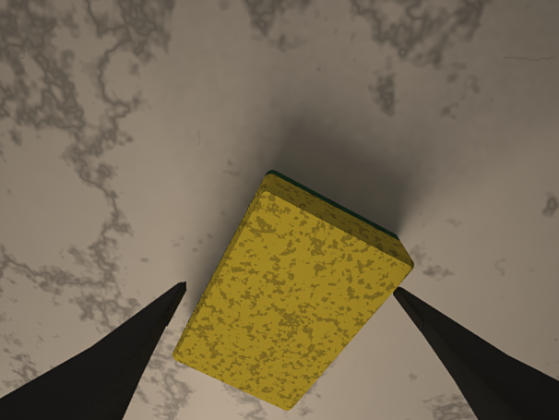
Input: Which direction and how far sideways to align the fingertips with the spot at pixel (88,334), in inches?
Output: Left by 4.9 inches.
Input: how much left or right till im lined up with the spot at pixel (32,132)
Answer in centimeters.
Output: Left by 12.3 centimeters.
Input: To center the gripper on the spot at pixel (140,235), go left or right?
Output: Left.
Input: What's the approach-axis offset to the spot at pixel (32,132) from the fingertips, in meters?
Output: 0.029 meters.
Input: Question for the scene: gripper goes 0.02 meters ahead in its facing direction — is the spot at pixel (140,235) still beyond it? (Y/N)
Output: Y.
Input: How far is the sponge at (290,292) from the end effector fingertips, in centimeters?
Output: 0.2 centimeters.
